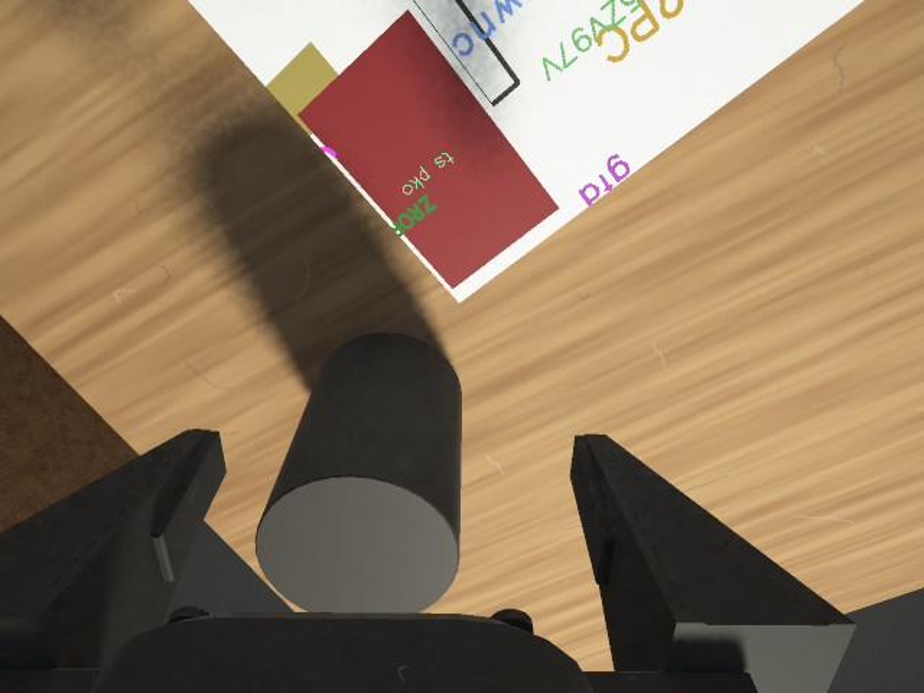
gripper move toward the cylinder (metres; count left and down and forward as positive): [+0.007, +0.010, +0.002]
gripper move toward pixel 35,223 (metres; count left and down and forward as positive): [+0.106, -0.027, +0.072]
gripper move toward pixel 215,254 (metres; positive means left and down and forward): [+0.057, -0.018, +0.071]
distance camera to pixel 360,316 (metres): 0.196
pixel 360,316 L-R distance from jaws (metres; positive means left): +0.017
